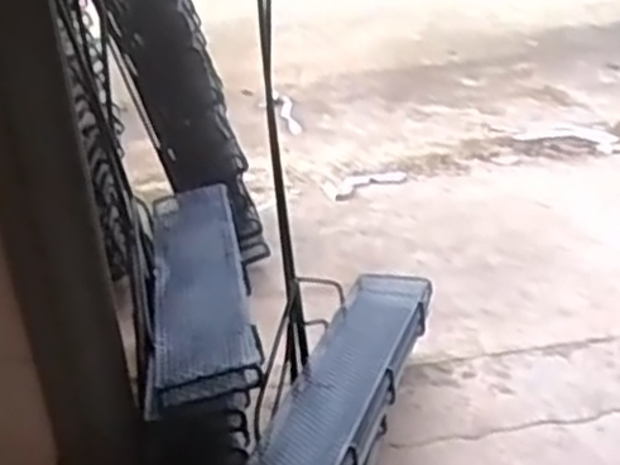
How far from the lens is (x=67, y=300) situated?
130.1cm

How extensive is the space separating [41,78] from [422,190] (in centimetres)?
172.9

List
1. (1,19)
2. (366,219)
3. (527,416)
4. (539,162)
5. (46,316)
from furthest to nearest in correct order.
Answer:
(539,162) > (366,219) > (527,416) > (46,316) > (1,19)

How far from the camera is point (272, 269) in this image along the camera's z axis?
2.166 meters

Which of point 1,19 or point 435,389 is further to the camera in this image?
point 435,389

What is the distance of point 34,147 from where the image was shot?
119.6 centimetres

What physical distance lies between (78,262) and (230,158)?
2.571 feet

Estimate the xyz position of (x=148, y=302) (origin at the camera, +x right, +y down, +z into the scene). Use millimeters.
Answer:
(-251, 109, 1390)

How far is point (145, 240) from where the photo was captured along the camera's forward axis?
1.613 metres

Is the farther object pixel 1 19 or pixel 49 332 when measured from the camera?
pixel 49 332

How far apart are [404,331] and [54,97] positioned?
2.427ft

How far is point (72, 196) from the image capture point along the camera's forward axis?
125.2 centimetres

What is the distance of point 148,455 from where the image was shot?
1.401 m

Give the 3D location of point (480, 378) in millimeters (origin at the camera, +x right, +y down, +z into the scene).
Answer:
(333, 285, 1719)

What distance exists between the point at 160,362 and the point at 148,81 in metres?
1.203

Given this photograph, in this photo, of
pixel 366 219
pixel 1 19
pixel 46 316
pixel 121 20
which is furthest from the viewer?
pixel 366 219

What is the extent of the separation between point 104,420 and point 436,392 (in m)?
0.642

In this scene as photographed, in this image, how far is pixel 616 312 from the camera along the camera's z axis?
1846mm

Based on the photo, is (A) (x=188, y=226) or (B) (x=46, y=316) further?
(A) (x=188, y=226)

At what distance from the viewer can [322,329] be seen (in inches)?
69.04

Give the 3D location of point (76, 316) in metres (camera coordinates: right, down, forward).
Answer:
(-0.342, 0.123, 1.315)

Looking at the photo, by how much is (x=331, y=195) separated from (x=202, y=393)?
1.571m

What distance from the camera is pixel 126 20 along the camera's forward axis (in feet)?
7.348
